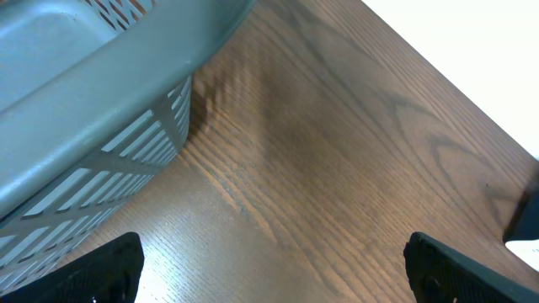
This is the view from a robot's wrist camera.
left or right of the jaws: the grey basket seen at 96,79 For the grey basket seen at 96,79, it's left.
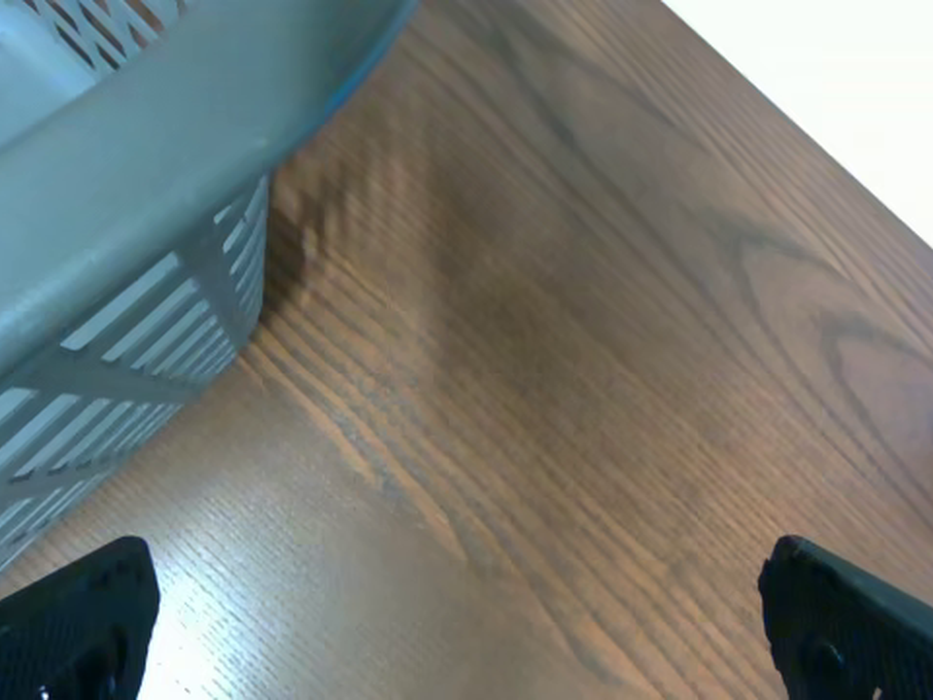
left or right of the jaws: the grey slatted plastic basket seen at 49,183 For the grey slatted plastic basket seen at 49,183, it's left.
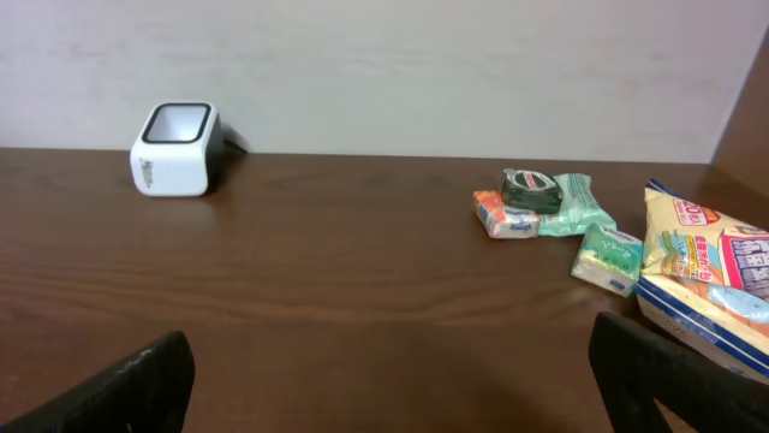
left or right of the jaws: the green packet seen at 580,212 For the green packet seen at 580,212, it's right.
